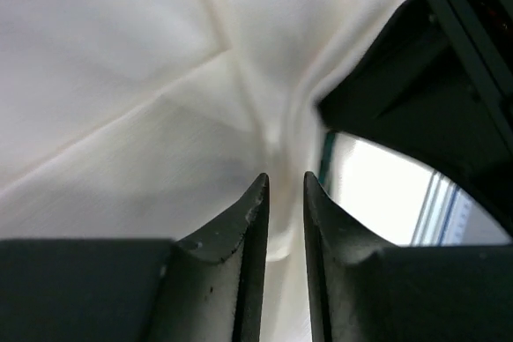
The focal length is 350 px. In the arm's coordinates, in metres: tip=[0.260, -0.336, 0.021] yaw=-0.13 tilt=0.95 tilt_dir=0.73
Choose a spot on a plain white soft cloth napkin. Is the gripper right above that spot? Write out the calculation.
Plain white soft cloth napkin: at (169, 50)
Going straight down, the gripper lands at: (260, 170)
Gap right in the image ≈ -0.040 m
Gap up in the image ≈ 0.054 m
Image right, in the arm's axes = (cos(yaw), sin(yaw)) = (cos(-0.13), sin(-0.13)) = (0.992, -0.130)
Image up, in the arm's axes = (-sin(yaw), cos(yaw)) = (0.130, 0.992)
Move = gap right × image right + gap up × image up = -0.040 × (0.992, -0.130) + 0.054 × (0.130, 0.992) = (-0.033, 0.059) m
Goal = tip + move = (0.260, -0.336) + (-0.033, 0.059) = (0.227, -0.277) m
Distance to move = √((-0.033)² + 0.059²) = 0.068 m
Lined up (within 0.02 m)? 0.068 ≥ 0.02, so no
